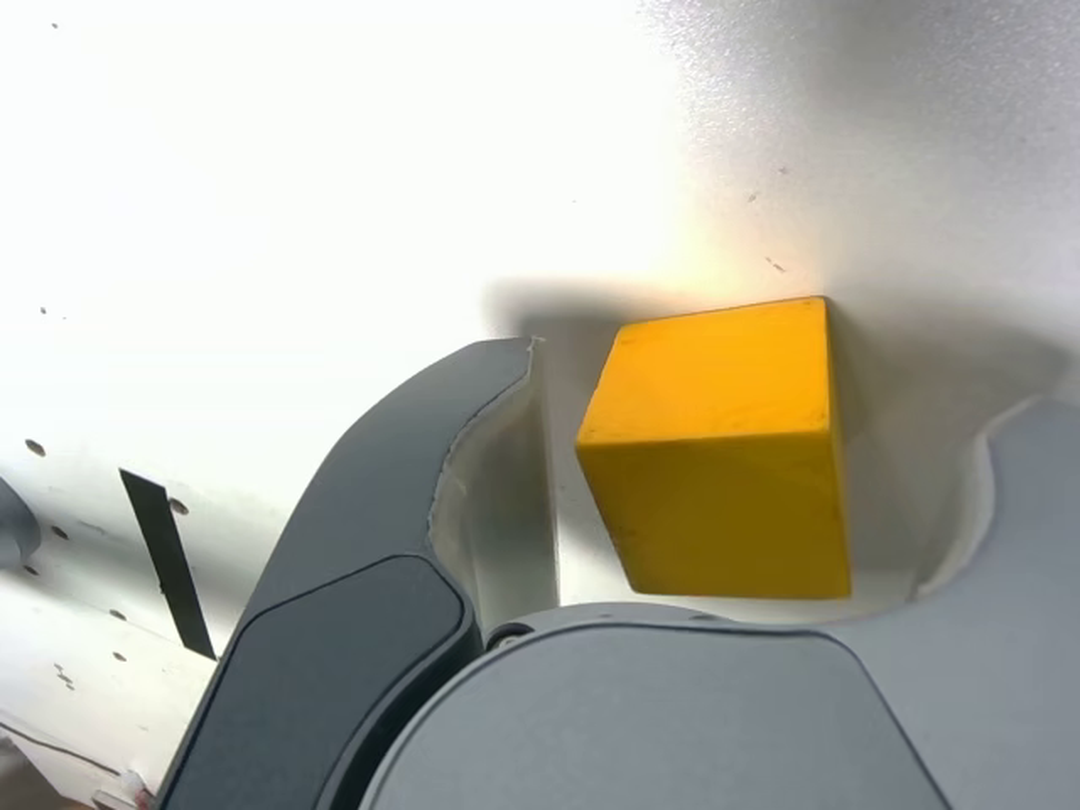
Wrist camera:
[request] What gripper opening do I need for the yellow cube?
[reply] About 4.0 cm.
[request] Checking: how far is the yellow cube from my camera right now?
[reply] Approximately 10.3 cm.
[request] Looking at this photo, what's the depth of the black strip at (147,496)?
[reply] 25.6 cm, roughly.
